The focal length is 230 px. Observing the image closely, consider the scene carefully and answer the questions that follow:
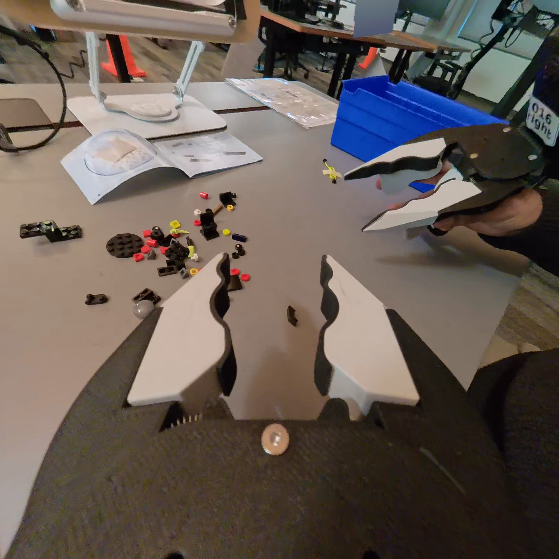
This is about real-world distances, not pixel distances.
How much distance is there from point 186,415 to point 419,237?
376 millimetres

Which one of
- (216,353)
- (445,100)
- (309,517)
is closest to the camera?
(309,517)

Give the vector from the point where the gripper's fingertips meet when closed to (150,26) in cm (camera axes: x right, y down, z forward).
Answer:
(-15.3, -28.7, 12.6)

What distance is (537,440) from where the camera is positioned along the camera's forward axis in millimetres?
160

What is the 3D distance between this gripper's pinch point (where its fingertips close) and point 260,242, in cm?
13.0

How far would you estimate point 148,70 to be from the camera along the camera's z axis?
100.32 inches

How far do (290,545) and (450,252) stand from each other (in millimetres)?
390

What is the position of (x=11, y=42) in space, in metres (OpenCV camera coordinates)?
(-2.600, -2.303, 2.277)

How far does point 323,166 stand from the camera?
42.5 centimetres

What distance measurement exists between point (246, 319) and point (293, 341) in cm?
4.6

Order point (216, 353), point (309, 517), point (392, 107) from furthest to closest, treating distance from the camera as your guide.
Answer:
point (392, 107) → point (216, 353) → point (309, 517)

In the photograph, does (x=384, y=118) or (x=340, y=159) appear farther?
(x=340, y=159)

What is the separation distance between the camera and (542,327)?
1.271m

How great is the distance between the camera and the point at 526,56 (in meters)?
4.212

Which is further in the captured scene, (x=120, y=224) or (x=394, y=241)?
(x=394, y=241)

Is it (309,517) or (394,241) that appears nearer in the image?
(309,517)

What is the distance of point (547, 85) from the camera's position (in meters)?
0.173

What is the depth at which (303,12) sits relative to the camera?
6.168ft

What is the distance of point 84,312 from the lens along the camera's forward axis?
0.623 ft

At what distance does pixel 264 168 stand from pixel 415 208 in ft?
0.821

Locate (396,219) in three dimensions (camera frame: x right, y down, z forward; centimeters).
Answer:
(11.1, -5.7, 22.3)

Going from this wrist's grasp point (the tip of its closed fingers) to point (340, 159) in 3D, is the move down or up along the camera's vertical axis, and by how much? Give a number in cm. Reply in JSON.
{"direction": "up", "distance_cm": 21.9}

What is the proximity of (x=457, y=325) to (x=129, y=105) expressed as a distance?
23.58 inches

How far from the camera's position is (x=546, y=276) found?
62.26 inches

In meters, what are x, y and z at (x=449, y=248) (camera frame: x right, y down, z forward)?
(0.247, -0.045, 0.340)

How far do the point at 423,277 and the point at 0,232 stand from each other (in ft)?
1.467

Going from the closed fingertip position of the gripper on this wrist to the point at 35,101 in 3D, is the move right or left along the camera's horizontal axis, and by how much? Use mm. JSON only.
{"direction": "left", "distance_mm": 391}
